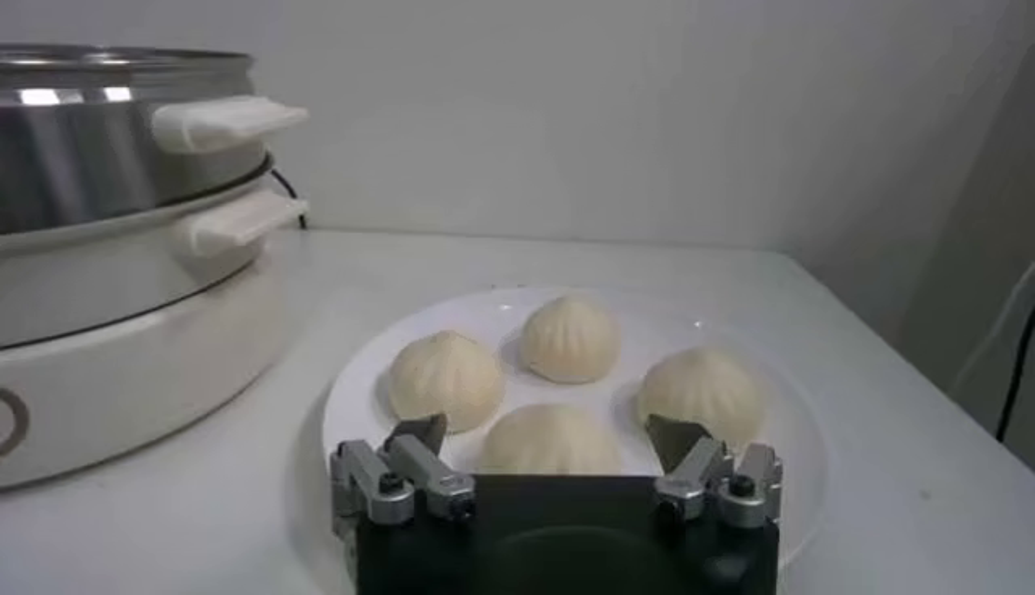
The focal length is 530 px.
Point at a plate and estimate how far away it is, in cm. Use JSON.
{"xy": [361, 375], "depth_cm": 36.0}
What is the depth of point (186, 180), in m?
0.287
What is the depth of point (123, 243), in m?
0.271
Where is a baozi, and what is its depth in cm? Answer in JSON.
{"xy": [570, 338], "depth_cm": 38.4}
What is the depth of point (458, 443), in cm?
33.2
